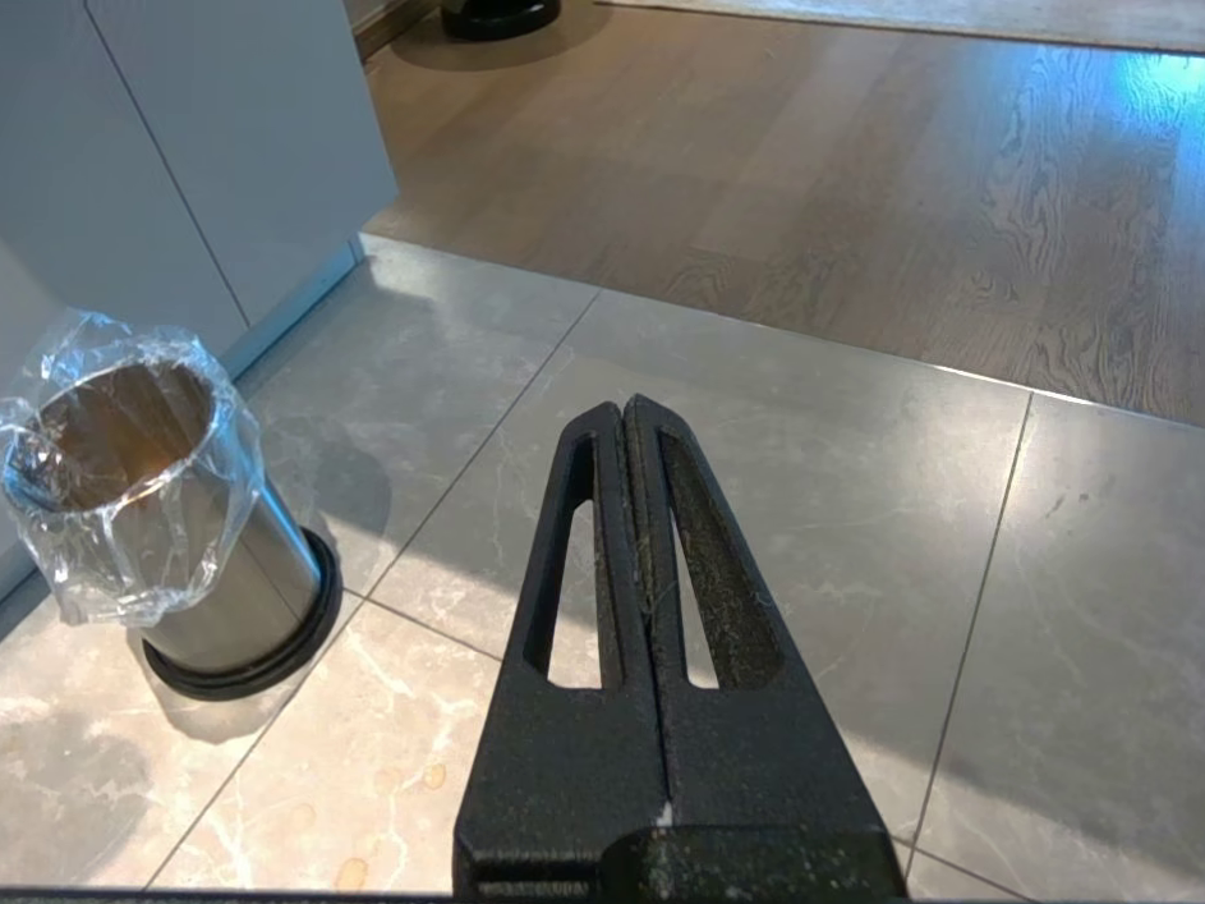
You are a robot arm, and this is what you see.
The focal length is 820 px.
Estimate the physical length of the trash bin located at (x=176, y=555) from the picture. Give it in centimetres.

40.4

